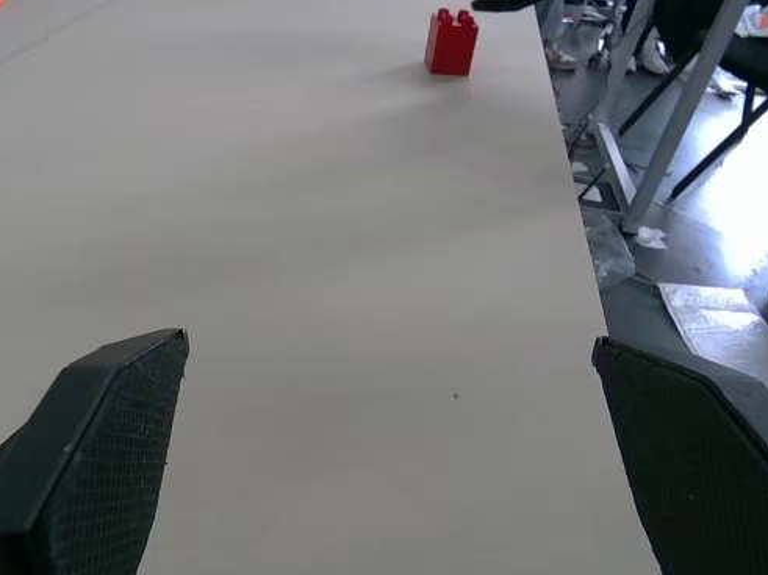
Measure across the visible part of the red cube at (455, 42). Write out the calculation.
True size ≈ 3.5 cm
Opposite edges: (427, 38), (474, 45)
Size in pixels = √((474 − 427)² + (45 − 38)²) = 48 px
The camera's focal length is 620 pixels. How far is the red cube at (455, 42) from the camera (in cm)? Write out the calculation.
Distance = focal length × true size ÷ size in pixels = 620 × 3.5 ÷ 48 = 45.2 cm
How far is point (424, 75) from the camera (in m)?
0.451
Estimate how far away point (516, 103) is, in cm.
41.9
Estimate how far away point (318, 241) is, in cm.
28.2
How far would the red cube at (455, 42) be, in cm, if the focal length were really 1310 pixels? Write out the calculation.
Distance = focal length × true size ÷ size in pixels = 1310 × 3.5 ÷ 48 = 95.5 cm
